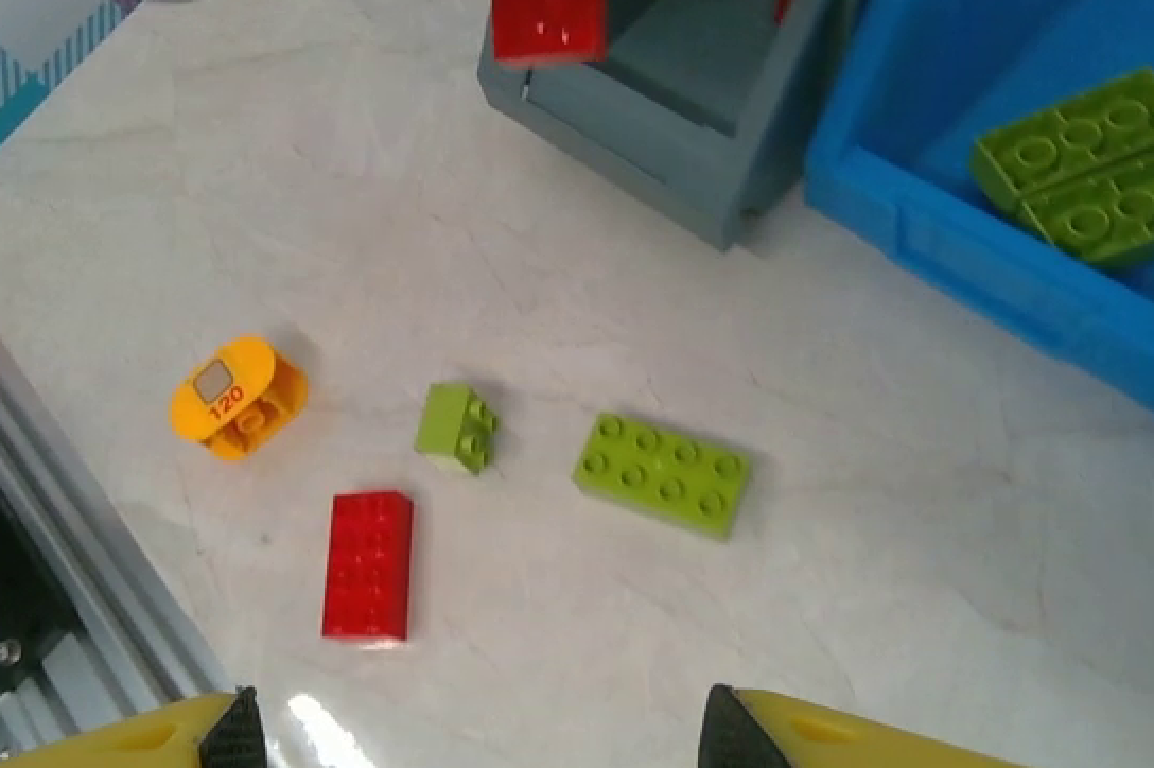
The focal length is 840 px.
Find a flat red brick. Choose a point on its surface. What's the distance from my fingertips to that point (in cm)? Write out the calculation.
Where the fingertips would meet: pixel (480, 735), depth ≈ 9.3 cm
Flat red brick: pixel (368, 563), depth ≈ 35.8 cm
Ahead = object depth - fingertip depth = 35.8 - 9.3 = 26.5 cm
Right of the fingertips ≈ -4.4 cm
Down from the fingertips ≈ 2.6 cm
Straight-line distance = √(ahead² + right² + down²) = √(26.5² + (-4.4)² + 2.6²) = 27.0 cm
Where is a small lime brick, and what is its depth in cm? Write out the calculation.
Pixel: (457, 427)
Opposite edges: (450, 461), (469, 387)
Size in pixels = √((469 - 450)² + (461 - 387)²) = 76 px
Actual size ≈ 3.3 cm
Depth = focal length × actual size / size in pixels = 840 × 3.3 / 76 = 36.5 cm
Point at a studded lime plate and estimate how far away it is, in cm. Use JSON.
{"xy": [660, 474], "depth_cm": 32.8}
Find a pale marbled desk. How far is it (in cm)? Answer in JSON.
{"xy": [438, 185], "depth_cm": 44.5}
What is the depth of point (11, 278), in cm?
54.1
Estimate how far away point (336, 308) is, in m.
0.438
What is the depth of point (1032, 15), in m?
0.335
